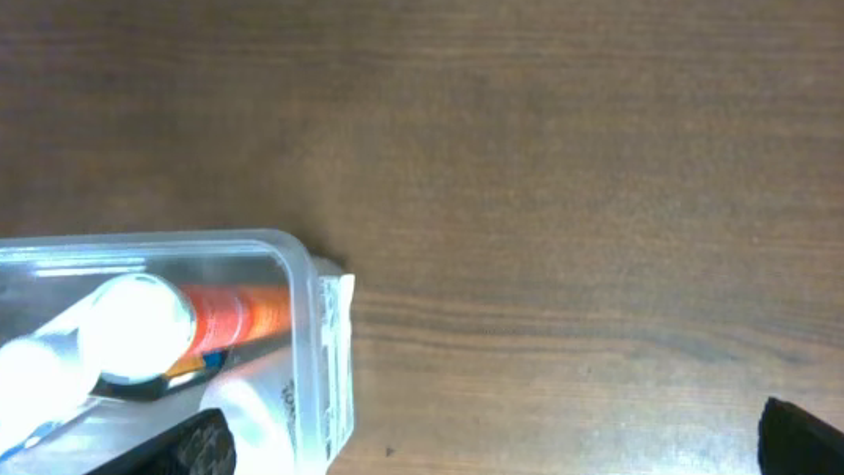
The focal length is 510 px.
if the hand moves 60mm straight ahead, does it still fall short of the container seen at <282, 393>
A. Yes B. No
A. Yes
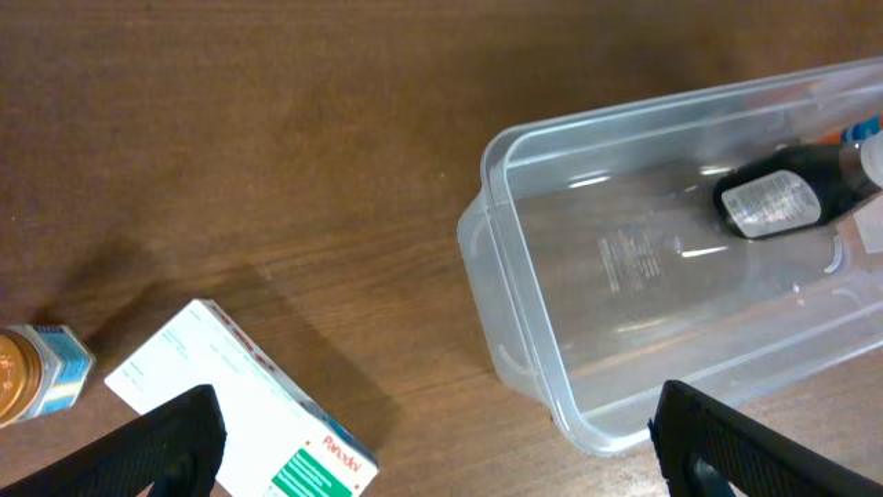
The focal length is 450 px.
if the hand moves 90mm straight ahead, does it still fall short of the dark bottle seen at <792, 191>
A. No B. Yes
B. Yes
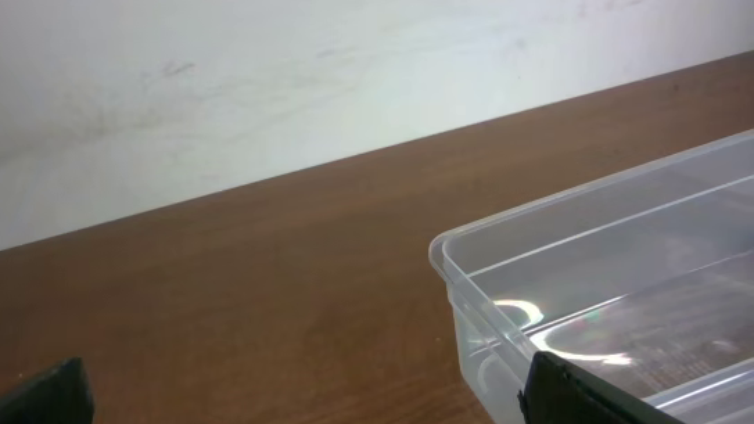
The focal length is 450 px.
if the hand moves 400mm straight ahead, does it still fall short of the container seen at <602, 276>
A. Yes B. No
B. No
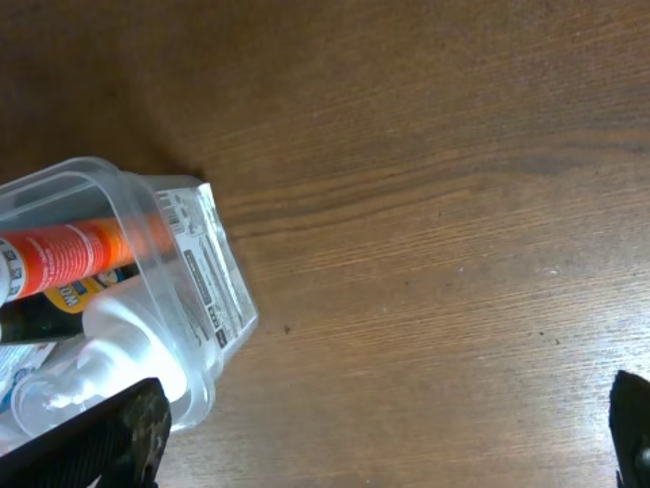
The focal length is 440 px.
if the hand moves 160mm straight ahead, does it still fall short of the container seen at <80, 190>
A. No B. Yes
A. No
